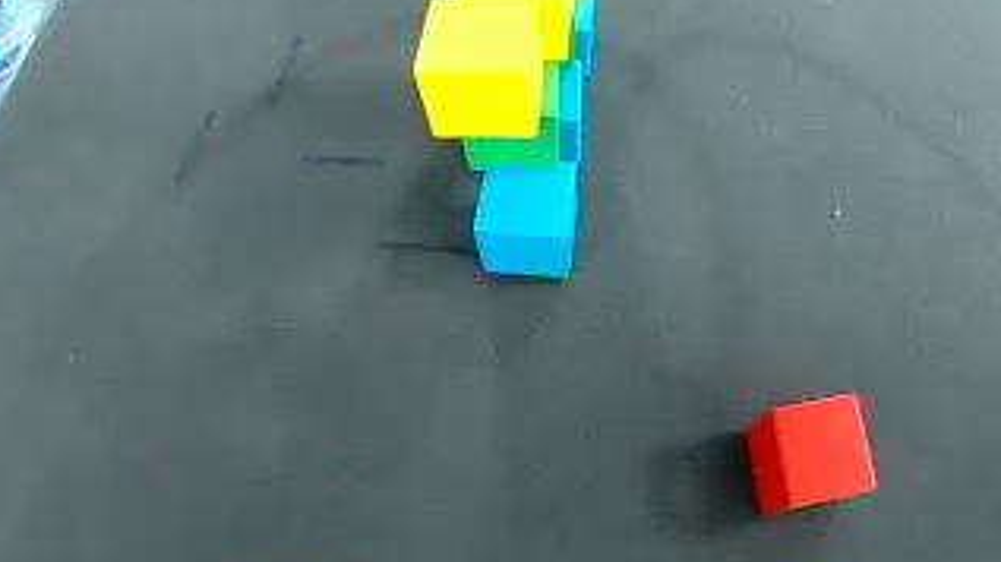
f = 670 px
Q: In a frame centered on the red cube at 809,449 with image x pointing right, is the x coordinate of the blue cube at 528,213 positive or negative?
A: negative
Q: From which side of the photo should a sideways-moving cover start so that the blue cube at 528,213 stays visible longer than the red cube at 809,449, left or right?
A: right
